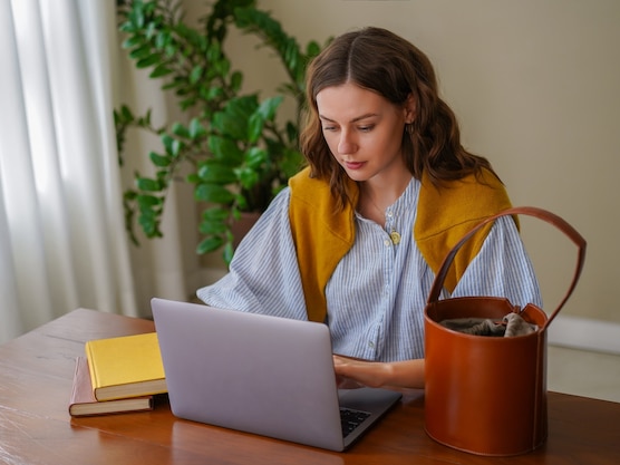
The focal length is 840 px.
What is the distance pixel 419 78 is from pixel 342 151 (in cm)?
24

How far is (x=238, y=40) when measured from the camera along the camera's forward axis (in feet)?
12.0

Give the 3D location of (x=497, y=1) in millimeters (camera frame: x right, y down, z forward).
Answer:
(691, -849, 3092)

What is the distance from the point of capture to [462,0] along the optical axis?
10.3 feet

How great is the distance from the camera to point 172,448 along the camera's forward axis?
52.5 inches

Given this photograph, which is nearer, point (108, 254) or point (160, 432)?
point (160, 432)

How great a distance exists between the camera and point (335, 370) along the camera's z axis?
1.36m

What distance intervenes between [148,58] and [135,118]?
383 mm

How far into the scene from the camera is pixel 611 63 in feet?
9.81

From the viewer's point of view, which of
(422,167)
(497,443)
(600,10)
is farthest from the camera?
(600,10)

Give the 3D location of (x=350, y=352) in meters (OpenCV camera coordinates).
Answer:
(0.09, 0.26, 1.83)

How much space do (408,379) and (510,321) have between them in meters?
0.28

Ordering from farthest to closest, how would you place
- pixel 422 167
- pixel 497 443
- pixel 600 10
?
pixel 600 10 > pixel 422 167 > pixel 497 443

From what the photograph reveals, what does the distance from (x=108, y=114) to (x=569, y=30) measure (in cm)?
172

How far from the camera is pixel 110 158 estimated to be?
3.24m

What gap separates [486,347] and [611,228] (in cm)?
215

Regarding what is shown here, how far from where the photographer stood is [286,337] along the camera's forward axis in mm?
1257

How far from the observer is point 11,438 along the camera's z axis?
4.54 ft

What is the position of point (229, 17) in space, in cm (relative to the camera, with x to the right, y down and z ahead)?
(-34, -90, 354)

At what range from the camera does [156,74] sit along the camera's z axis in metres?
3.13

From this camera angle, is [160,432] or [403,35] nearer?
[160,432]

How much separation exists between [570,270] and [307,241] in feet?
5.63

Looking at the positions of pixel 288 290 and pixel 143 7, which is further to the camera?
pixel 143 7
